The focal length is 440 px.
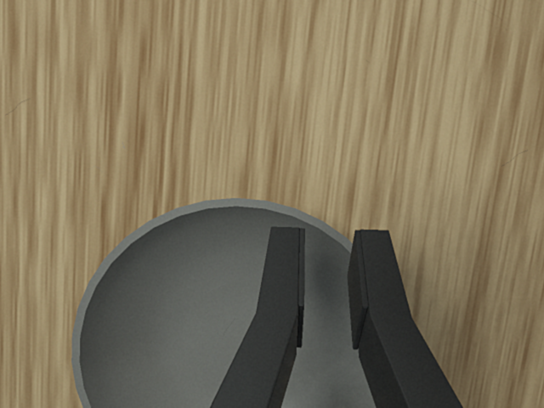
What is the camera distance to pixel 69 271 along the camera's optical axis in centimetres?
19.3

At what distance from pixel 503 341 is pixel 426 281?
0.151 feet

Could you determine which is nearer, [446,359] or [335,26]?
[335,26]

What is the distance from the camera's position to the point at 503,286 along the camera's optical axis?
191 millimetres

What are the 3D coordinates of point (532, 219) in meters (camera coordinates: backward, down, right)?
(-0.186, 0.007, 0.113)

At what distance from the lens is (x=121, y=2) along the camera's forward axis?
176 millimetres

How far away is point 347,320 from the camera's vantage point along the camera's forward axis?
184 mm

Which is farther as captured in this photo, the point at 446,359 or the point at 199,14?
the point at 446,359

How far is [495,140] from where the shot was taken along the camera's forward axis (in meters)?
0.181

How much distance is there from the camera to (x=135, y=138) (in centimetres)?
18.4

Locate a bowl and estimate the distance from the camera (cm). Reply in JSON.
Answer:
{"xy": [204, 307], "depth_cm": 19.0}

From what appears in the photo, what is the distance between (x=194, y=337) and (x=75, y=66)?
123mm

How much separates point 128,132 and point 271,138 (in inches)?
2.32

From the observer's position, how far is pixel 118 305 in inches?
7.01

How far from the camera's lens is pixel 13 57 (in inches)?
7.08

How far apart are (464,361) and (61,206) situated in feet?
0.623

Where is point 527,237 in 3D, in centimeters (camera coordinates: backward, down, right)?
(-18.7, 1.5, 11.1)
